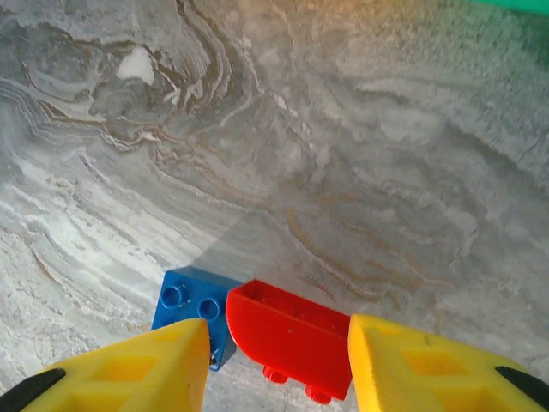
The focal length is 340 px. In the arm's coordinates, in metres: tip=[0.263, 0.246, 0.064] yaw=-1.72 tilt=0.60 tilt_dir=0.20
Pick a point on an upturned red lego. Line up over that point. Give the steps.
Upturned red lego: at (292, 330)
Going straight down, the gripper lands at: (288, 323)
Offset right in the image ~ 0.001 m
Offset up in the image ~ -0.003 m
Image right, in the arm's axes = (cos(yaw), sin(yaw)) = (cos(-1.72), sin(-1.72)) = (-0.149, -0.989)
Image up, in the arm's axes = (-sin(yaw), cos(yaw)) = (0.989, -0.149)
Move = offset right * image right + offset up * image up = 0.001 * (-0.149, -0.989) + (-0.003) * (0.989, -0.149) = (-0.003, -0.001) m
Goal = tip + move = (0.263, 0.246) + (-0.003, -0.001) = (0.260, 0.245) m
Length of the move = sqrt((-0.003)**2 + (-0.001)**2) = 0.003 m
Lined up before moving (within 0.02 m)? 0.003 < 0.02, so yes
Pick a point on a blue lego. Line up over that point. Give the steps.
Blue lego: at (190, 305)
Going straight down, the gripper lands at: (288, 323)
Offset right in the image ~ -0.043 m
Offset up in the image ~ 0.002 m
Image right, in the arm's axes = (cos(yaw), sin(yaw)) = (cos(-1.72), sin(-1.72)) = (-0.149, -0.989)
Image up, in the arm's axes = (-sin(yaw), cos(yaw)) = (0.989, -0.149)
Move = offset right * image right + offset up * image up = -0.043 * (-0.149, -0.989) + 0.002 * (0.989, -0.149) = (0.008, 0.042) m
Goal = tip + move = (0.263, 0.246) + (0.008, 0.042) = (0.271, 0.288) m
Length of the move = sqrt(0.008**2 + 0.042**2) = 0.043 m
Lined up before moving (within 0.02 m)? 0.043 >= 0.02, so no
